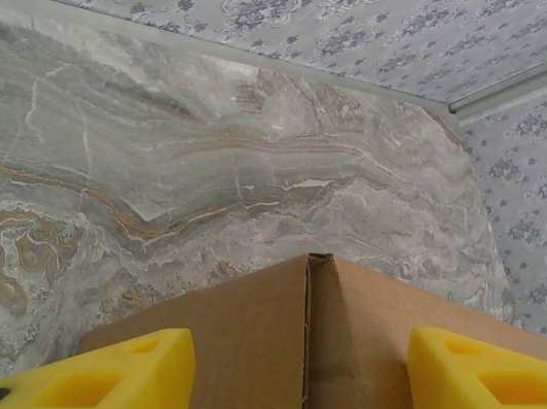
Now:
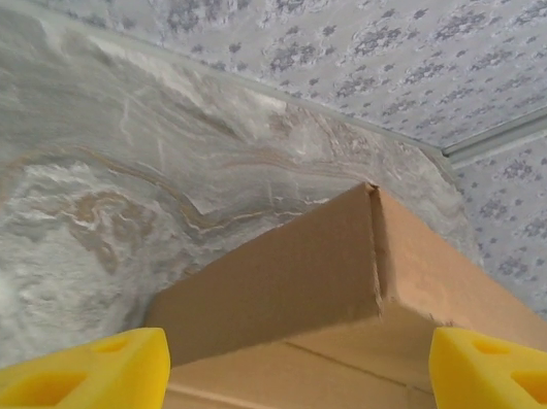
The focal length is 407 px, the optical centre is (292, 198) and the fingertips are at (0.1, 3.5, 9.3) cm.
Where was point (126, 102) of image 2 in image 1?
[34, 88]
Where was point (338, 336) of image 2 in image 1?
out of view
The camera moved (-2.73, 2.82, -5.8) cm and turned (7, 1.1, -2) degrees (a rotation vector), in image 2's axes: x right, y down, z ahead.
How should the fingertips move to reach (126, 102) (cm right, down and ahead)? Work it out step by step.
In image 1: (34, 88)
Lens distortion: small
With the camera's turn undone = (34, 88) rotated by (-7, -1.1, 2) degrees = (33, 130)
Parallax in x = 33 − 126 = -93 px
Pixels from centre = 33 − 292 = -259 px
Depth = (focal length × move right − pixels from centre × move ahead) ÷ parallax = (407 × (-2.73) − (-259) × (-5.8)) ÷ (-93) = (-1111.11 − 1502.2) ÷ (-93) = -2613.31 ÷ (-93) = 28.1 cm
Right of the camera ≈ -11.6 cm
Down from the camera ≈ -6.7 cm
Offset = (right, down, depth) − fingertips = (-11.6, -6.7, 28.1) − (0.1, 3.5, 9.3) = (-11.7, -10.2, 18.8) cm
Between the fingers? no
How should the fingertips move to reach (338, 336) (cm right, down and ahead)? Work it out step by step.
In image 1: out of view, so can't triangulate
Estimated depth ≈ 15.3 cm
Right of the camera = (x − centre x) × depth ÷ focal length = (338 − 292) × 15.3 ÷ 407 = 1.7 cm
Down from the camera = (y − centre y) × depth ÷ focal length = (336 − 198) × 15.3 ÷ 407 = 5.2 cm
Offset = (right, down, depth) − fingertips = (1.7, 5.2, 15.3) − (0.1, 3.5, 9.3) = (1.6, 1.7, 6.0) cm
Between the fingers? no
